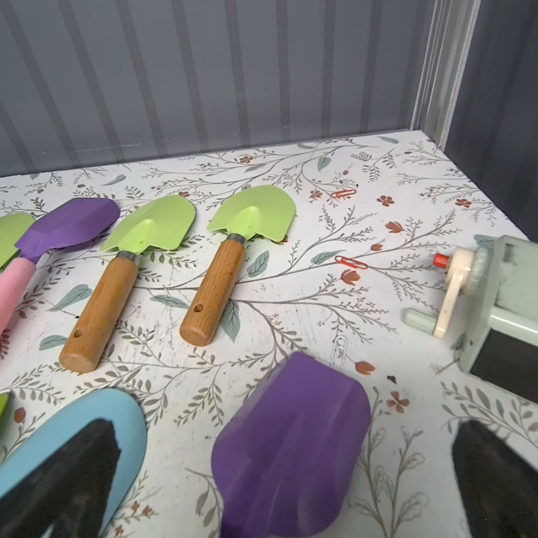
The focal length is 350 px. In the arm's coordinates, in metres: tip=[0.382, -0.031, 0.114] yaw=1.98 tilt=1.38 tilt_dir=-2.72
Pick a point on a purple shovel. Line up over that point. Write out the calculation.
Purple shovel: pixel (284, 455)
Going straight down, the gripper lands at: (294, 536)
Error right in the picture: about -0.004 m
Error up in the picture: about 0.028 m
Picture right, in the arm's axes = (cos(yaw), sin(yaw)) = (cos(1.98), sin(1.98)) = (-0.398, 0.917)
Picture up, in the arm's axes = (-sin(yaw), cos(yaw)) = (-0.917, -0.398)
Move = error right * picture right + error up * picture up = -0.004 * (-0.398, 0.917) + 0.028 * (-0.917, -0.398) = (-0.024, -0.015) m
Goal = tip + move = (0.382, -0.031) + (-0.024, -0.015) = (0.358, -0.046) m
Distance to move = sqrt((-0.024)^2 + (-0.015)^2) = 0.028 m
Lined up before the move (within 0.02 m)? 0.028 >= 0.02, so no
